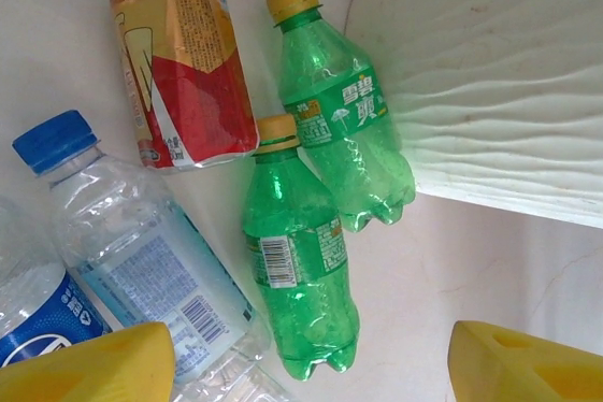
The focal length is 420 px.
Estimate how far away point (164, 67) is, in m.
0.20
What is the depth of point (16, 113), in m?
0.21
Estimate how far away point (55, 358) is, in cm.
7.4
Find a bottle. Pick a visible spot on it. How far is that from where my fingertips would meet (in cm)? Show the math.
Where the fingertips would meet: at (310, 343), depth ≈ 9.4 cm
Bottle: at (330, 90), depth ≈ 24.7 cm
Forward = object depth − fingertip depth = 24.7 − 9.4 = 15.3 cm
Right of the fingertips ≈ 1.4 cm
Down from the fingertips ≈ -9.1 cm
Straight-line distance = √(forward² + right² + down²) = √(15.3² + 1.4² + (-9.1)²) = 17.9 cm
